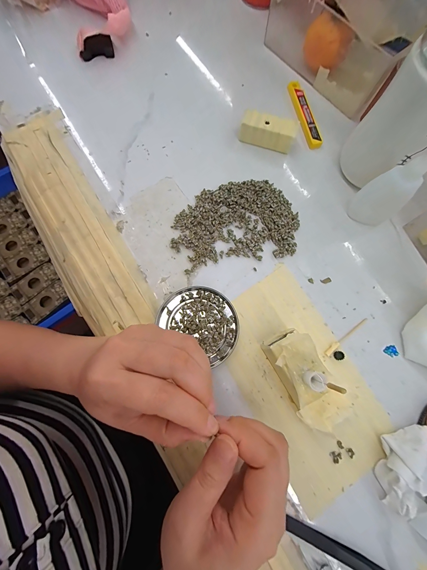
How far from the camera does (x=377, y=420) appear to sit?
0.226 m

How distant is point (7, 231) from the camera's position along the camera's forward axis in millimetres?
551

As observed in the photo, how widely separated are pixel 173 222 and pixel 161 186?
0.051 meters

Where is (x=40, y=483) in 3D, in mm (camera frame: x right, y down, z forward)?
(-137, 157, 192)

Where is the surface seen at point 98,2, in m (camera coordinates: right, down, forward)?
(-0.159, -0.390, 0.336)

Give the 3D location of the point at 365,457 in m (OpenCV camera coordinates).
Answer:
(0.138, 0.155, 0.219)

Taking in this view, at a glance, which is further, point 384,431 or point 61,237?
point 61,237

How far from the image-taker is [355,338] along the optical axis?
248 mm

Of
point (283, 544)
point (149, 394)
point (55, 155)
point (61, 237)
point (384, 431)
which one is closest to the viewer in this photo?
point (149, 394)

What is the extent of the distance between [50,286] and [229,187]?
1.509ft

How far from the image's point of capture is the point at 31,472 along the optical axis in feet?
0.622

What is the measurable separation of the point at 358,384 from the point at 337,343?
0.042 meters

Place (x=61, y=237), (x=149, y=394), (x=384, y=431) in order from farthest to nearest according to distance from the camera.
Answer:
(x=61, y=237)
(x=384, y=431)
(x=149, y=394)

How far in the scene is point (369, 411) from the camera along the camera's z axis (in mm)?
228

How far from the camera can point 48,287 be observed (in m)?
0.523

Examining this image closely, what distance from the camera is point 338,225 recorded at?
11.14 inches

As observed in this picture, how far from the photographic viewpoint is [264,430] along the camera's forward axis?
0.168 metres

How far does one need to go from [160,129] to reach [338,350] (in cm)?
33.1

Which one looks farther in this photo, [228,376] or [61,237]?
[61,237]

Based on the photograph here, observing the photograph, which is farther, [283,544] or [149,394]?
[283,544]

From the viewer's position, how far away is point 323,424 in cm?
19.6

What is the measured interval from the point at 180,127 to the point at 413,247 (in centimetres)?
31.3

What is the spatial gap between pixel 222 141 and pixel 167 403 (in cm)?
30.3
